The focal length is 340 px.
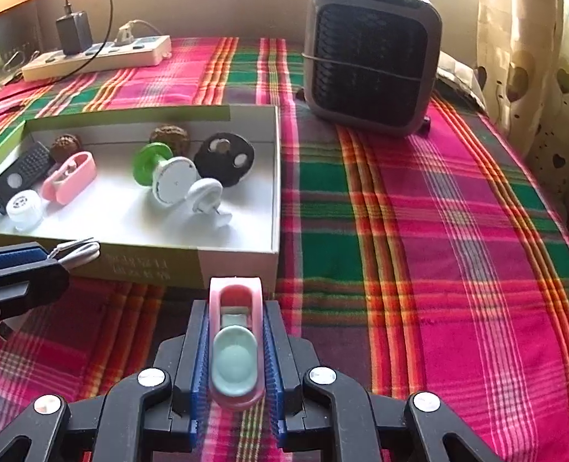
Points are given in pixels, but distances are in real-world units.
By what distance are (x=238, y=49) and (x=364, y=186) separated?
342mm

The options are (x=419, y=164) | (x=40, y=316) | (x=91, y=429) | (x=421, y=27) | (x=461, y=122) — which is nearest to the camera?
(x=91, y=429)

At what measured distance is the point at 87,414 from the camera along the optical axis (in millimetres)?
62

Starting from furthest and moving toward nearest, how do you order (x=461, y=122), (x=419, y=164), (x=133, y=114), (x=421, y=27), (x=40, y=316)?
1. (x=461, y=122)
2. (x=419, y=164)
3. (x=133, y=114)
4. (x=421, y=27)
5. (x=40, y=316)

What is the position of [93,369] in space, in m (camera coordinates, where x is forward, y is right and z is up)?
(0.142, -0.093, -0.071)

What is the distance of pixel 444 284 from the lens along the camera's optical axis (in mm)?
194

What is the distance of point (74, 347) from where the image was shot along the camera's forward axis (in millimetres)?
148

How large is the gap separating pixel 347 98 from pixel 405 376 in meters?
0.23

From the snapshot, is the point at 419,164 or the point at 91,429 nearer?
the point at 91,429

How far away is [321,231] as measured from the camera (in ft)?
0.71

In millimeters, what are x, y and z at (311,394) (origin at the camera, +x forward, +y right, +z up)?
(77, 8, -40)

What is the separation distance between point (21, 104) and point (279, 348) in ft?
1.51

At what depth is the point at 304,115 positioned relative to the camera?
31.5cm

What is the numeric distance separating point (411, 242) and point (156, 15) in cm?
60.4

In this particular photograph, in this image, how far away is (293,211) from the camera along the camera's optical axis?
0.23 meters

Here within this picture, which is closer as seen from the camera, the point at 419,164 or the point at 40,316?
the point at 40,316

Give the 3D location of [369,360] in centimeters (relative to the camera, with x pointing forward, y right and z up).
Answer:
(16.0, 4.5, -6.5)

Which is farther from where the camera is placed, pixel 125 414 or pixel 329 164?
pixel 329 164

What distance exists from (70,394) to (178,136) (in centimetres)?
18.9

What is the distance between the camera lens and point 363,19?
22.9cm

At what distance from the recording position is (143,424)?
0.06m

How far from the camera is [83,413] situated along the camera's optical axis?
62 millimetres

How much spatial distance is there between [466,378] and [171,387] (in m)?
0.15
